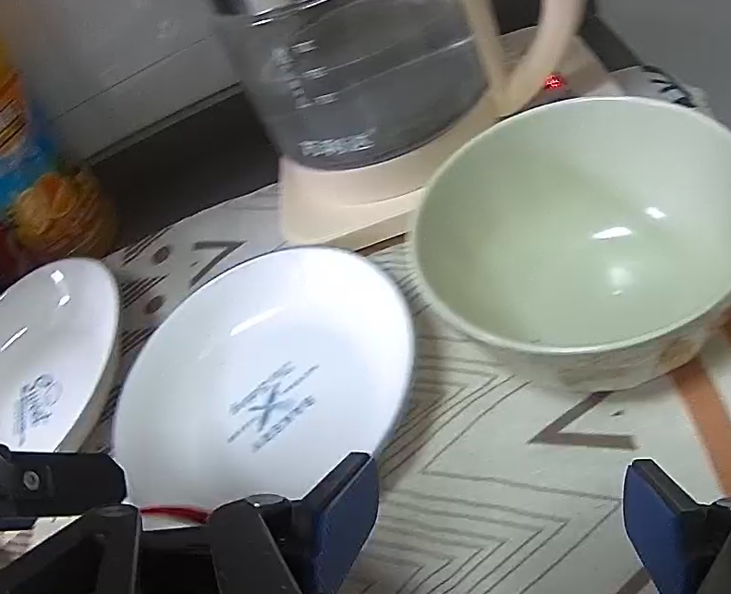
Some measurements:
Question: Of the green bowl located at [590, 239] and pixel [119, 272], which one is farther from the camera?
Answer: Pixel [119, 272]

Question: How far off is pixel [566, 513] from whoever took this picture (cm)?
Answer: Approx. 26.6 centimetres

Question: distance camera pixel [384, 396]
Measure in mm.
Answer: Approx. 331 millimetres

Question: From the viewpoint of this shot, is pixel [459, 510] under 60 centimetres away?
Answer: Yes

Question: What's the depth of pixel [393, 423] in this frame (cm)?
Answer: Approx. 29.8 centimetres

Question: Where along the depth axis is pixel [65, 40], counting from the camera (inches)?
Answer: Approx. 19.5 inches

